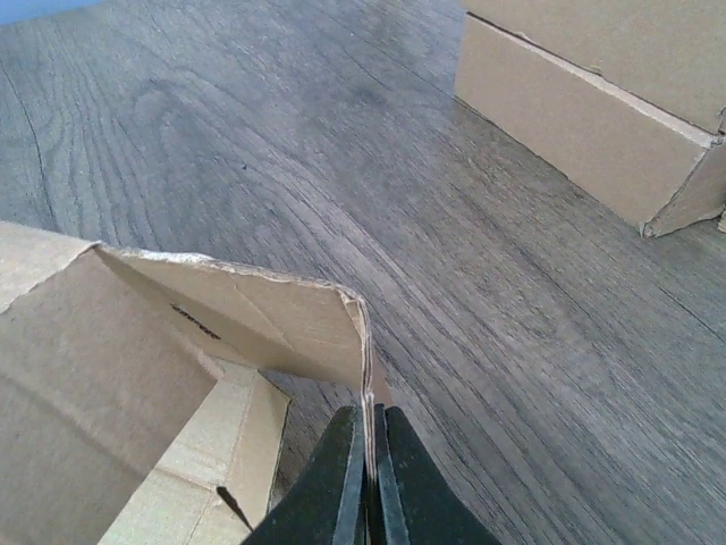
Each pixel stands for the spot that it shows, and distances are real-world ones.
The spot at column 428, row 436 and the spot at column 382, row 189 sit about 157 mm from each other.
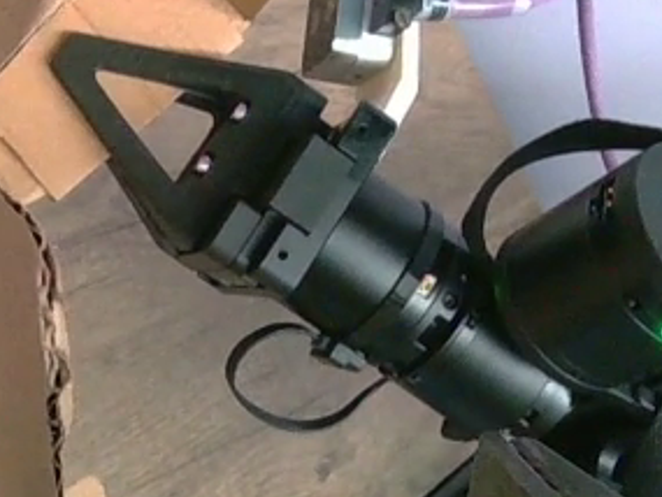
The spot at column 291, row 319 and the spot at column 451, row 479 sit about 141 mm from each other.
